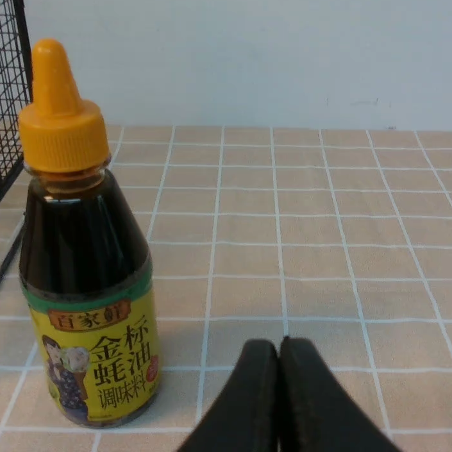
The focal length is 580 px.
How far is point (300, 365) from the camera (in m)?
0.101
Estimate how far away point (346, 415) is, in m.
0.084
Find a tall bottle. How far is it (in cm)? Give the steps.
Location: (86, 268)
Edges: (22, 247), (134, 218)
Size in the image = sqrt((134 - 22)^2 + (247 - 218)^2) = 116 px
Actual size: about 4.6 cm
Depth = focal length * actual size / size in the image = 580 * 4.6 / 116 = 23.0 cm
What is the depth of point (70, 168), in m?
0.219
